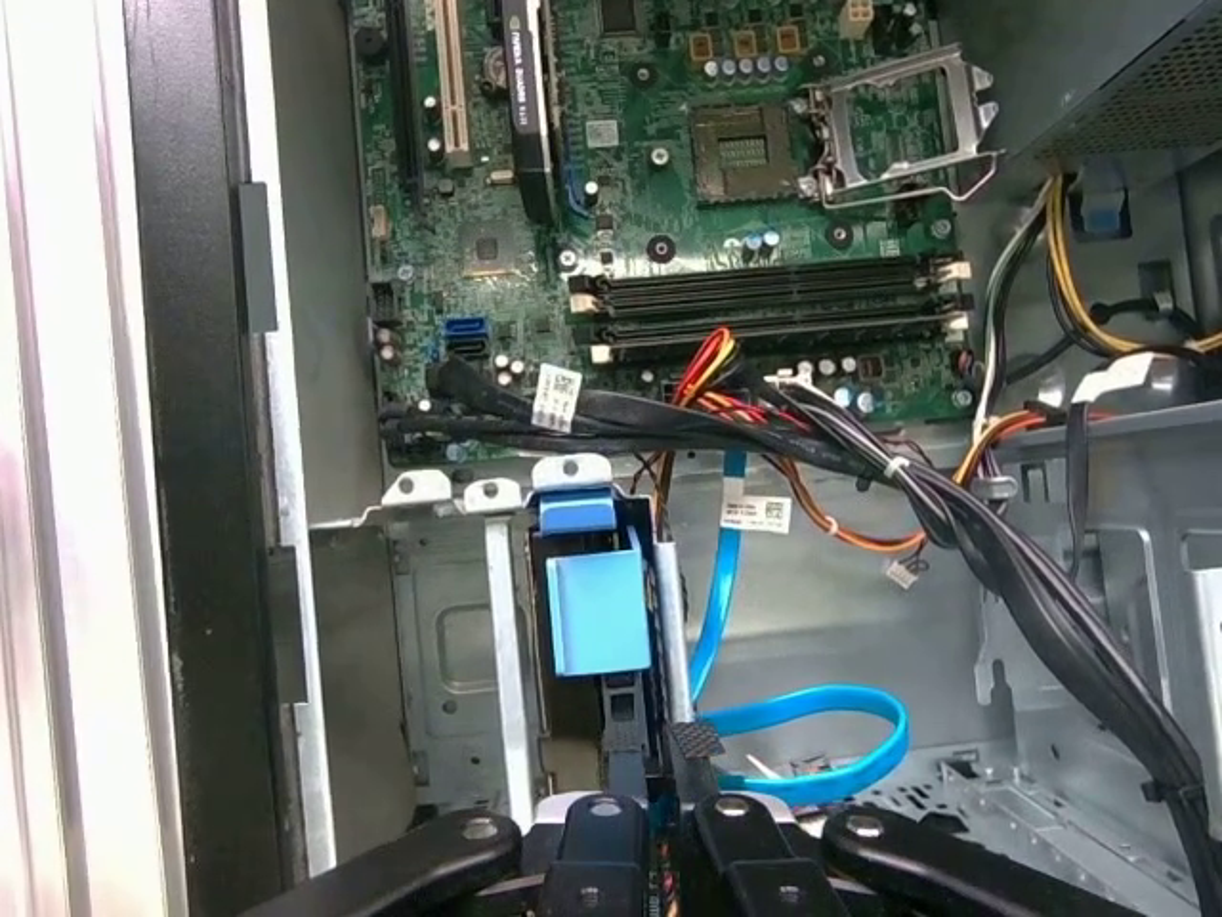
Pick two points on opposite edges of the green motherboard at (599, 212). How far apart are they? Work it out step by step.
True span ≈ 24.0 cm
Edge pixels: (367, 212), (951, 212)
Span in the image = 951 - 367 = 584 px
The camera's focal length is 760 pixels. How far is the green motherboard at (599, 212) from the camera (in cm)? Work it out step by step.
Distance = focal length * true span / span in the image = 760 * 24.0 / 584 = 31.2 cm
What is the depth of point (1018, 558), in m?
0.219
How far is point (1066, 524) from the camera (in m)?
0.251
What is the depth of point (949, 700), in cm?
32.3
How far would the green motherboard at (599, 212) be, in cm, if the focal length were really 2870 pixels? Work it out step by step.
Distance = focal length * true span / span in the image = 2870 * 24.0 / 584 = 117.9 cm
